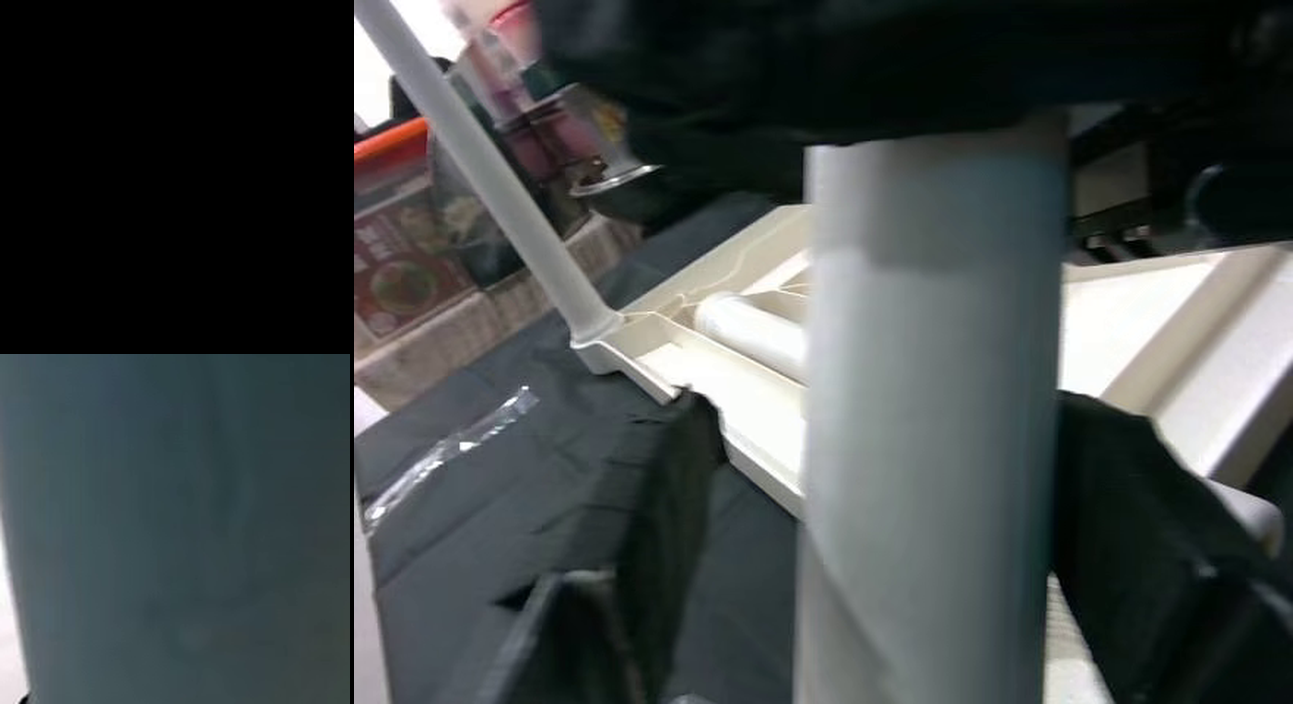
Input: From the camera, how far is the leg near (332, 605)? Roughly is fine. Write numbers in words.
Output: two inches
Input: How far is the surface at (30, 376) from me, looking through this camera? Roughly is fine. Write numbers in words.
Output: two inches
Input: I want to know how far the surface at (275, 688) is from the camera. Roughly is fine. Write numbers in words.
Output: two inches
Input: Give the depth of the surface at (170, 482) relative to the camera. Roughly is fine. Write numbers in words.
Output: two inches
